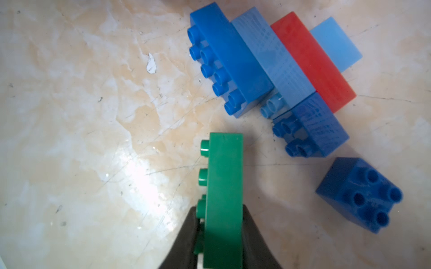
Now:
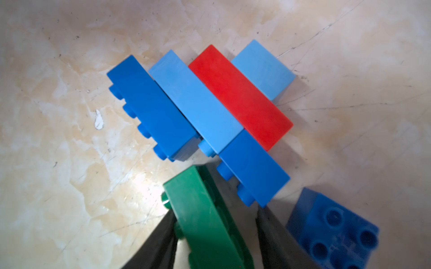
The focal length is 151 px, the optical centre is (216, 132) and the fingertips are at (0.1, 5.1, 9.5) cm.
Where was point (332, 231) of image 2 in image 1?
[370, 186]
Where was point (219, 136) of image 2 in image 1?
[296, 92]
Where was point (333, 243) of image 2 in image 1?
[367, 196]
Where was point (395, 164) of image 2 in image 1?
[409, 150]
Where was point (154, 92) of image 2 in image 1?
[236, 43]
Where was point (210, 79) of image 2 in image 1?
[290, 42]
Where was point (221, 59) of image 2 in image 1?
[301, 27]
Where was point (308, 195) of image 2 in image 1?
[345, 161]
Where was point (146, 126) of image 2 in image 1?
[228, 70]
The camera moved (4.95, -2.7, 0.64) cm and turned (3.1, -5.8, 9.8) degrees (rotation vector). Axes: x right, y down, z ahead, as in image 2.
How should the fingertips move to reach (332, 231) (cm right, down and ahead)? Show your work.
Same point in image 1: (370, 186)
Lens distortion: small
Corrected for the turn = (370, 186) rotated by (-3.1, 5.8, -9.8) degrees = (417, 170)
Disparity in x = 417 - 332 = 85 px
Pixels from centre = 417 - 216 = 201 px
Depth = (focal length * move right - pixels from centre * move ahead) / disparity = (151 * 4.95 - 201 * 0.64) / 85 = (747.45 - 128.64) / 85 = 618.81 / 85 = 7.3 cm
Right of the camera ~ 5.6 cm
Down from the camera ~ 4.5 cm
From the fingertips = (right, down, depth) - fingertips = (5.6, 4.5, 7.3) - (0.1, 5.1, 9.5) = (5.5, -0.6, -2.2) cm
Between the fingers? no
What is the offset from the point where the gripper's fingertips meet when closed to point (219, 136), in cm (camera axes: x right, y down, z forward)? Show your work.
Same point in image 1: (296, 92)
Lens distortion: small
Corrected for the turn = (296, 92) rotated by (-3.1, 5.8, -9.8) degrees = (307, 84)
Disparity in x = 307 - 219 = 88 px
Pixels from centre = 307 - 216 = 91 px
Depth = (focal length * move right - pixels from centre * move ahead) / disparity = (151 * 4.95 - 91 * 0.64) / 88 = (747.45 - 58.24) / 88 = 689.21 / 88 = 7.8 cm
Right of the camera = (x - centre x) * depth / focal length = (219 - 216) * 7.8 / 151 = 0.2 cm
Down from the camera = (y - centre y) * depth / focal length = (136 - 132) * 7.8 / 151 = 0.2 cm
From the fingertips = (right, down, depth) - fingertips = (0.2, 0.2, 7.8) - (0.1, 5.1, 9.5) = (0.1, -4.9, -1.7) cm
Between the fingers? no
